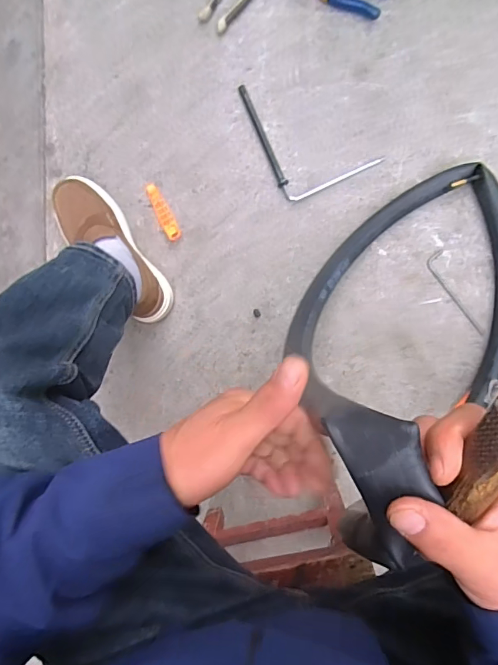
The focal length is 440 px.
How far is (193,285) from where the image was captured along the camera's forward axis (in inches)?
31.01

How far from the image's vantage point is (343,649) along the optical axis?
9.53 inches

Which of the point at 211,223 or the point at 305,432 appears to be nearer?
the point at 305,432

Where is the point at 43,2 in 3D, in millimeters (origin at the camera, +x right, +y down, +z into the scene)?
(-343, -545, 792)

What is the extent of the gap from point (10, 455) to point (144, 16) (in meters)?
0.764

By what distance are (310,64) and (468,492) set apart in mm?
736

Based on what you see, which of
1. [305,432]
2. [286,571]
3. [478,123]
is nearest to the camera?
[305,432]

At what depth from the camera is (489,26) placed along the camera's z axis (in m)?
0.731

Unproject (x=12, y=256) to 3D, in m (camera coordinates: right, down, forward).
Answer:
(-0.433, -0.135, 0.828)

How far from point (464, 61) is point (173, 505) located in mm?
801

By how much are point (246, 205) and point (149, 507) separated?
1.993 feet

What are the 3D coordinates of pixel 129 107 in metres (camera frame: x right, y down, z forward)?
(-0.203, -0.375, 0.787)

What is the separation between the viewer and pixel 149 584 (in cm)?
36.7

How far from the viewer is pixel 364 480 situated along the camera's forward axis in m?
0.247

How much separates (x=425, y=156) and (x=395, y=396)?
0.391 metres

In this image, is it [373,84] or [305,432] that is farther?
[373,84]

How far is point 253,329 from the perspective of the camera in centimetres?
78.1

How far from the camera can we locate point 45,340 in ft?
1.373

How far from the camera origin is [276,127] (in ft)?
2.517

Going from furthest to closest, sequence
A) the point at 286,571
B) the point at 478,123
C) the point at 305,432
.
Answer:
the point at 478,123 > the point at 286,571 > the point at 305,432

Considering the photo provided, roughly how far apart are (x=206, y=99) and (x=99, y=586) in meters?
0.742

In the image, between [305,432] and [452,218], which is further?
[452,218]

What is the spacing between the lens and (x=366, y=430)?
0.251m
